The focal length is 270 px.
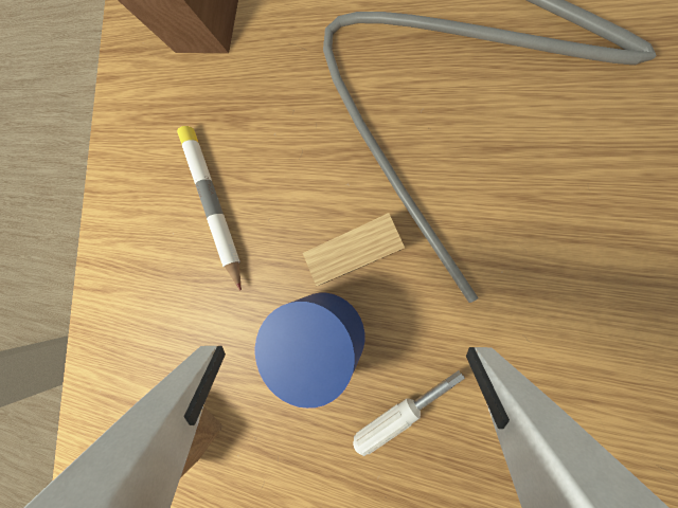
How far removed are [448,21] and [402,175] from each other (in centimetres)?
9.8

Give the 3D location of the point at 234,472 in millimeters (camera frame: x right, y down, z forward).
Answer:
(-79, 167, 202)

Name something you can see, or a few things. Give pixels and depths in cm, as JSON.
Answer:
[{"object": "screwdriver", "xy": [399, 417], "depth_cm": 16.3}, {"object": "marker", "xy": [210, 202], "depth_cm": 19.9}, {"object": "cylinder", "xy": [309, 349], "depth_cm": 14.7}, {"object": "block", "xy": [354, 250], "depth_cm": 16.9}]

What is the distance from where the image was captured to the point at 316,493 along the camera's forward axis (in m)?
0.19

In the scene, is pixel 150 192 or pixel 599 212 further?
pixel 150 192

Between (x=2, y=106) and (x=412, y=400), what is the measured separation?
2.78m

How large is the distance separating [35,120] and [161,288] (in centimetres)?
228.3

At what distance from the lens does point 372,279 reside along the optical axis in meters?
0.18

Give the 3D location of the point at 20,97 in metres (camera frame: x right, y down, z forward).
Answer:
(-1.924, -0.945, 1.606)

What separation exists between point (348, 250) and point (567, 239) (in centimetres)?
12.8

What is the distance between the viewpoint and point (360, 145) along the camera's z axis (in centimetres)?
18.5

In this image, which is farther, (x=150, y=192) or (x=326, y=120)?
(x=150, y=192)

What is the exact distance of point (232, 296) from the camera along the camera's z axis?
0.676ft

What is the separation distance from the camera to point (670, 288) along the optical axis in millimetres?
144

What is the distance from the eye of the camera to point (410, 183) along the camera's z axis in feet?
0.58

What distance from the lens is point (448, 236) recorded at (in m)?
0.17

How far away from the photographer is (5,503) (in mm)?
1565
